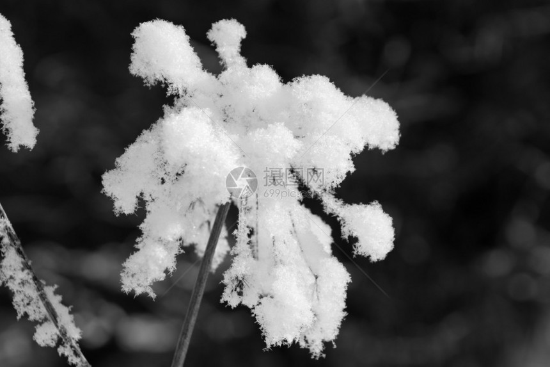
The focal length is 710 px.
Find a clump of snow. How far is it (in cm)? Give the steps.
Position in the image: (256, 145)
Edge pixels: (151, 22), (338, 329)
Size in pixels = sqrt((338 - 151)^2 + (329 - 22)^2) = 359 px
True size ≈ 7.5 cm
Depth = focal length * true size / size in pixels = 710 * 7.5 / 359 = 14.8 cm
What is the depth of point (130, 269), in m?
0.147
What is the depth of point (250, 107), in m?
0.148
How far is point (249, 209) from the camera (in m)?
0.147
